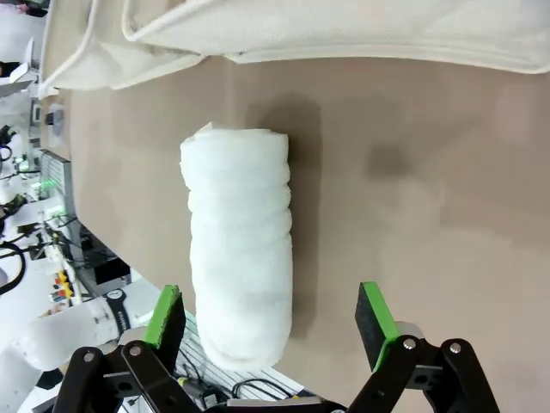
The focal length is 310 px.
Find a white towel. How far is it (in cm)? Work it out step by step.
Location: (241, 266)
Edges: (190, 249), (291, 244)
Size in the image = √((291 - 190)² + (249 - 244)²) = 101 px
Actual size ≈ 7.9 cm
Distance = focal length × actual size / size in the image = 310 × 7.9 / 101 = 24.2 cm
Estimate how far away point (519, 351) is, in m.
0.159
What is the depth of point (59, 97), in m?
1.381
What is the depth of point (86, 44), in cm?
20.2
